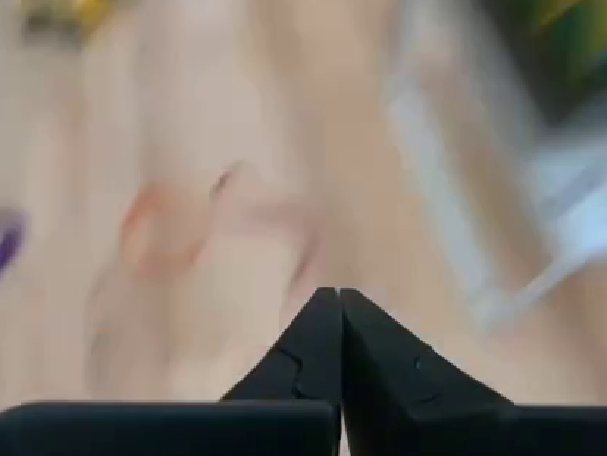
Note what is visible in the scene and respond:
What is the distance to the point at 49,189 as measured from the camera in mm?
371

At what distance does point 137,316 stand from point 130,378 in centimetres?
4.0

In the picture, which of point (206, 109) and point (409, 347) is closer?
point (409, 347)

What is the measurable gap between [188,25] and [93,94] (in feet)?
0.346

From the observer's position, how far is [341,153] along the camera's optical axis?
0.362m

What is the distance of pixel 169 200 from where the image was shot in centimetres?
35.8

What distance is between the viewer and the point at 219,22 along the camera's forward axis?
1.403 ft

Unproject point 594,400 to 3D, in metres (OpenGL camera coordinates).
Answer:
(0.170, -0.101, -0.279)

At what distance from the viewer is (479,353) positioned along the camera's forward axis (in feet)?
0.969

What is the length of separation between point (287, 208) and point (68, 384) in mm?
187

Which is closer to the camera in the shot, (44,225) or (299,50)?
(44,225)

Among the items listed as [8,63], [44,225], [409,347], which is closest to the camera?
[409,347]

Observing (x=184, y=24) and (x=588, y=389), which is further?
(x=184, y=24)

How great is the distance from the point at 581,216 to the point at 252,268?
8.19 inches

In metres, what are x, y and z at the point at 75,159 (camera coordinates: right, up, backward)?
(-0.183, 0.055, -0.380)

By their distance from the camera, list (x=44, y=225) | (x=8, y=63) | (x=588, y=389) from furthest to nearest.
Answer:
(x=8, y=63), (x=44, y=225), (x=588, y=389)

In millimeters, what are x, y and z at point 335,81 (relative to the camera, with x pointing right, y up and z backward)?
(26, 119, -390)

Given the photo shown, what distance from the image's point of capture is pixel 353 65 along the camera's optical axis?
0.395 metres

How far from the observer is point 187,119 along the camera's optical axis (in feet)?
1.270

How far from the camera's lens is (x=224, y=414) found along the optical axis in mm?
34

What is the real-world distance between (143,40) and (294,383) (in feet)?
1.424

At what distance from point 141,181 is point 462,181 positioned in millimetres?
239

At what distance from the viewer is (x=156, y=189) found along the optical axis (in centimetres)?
36.3
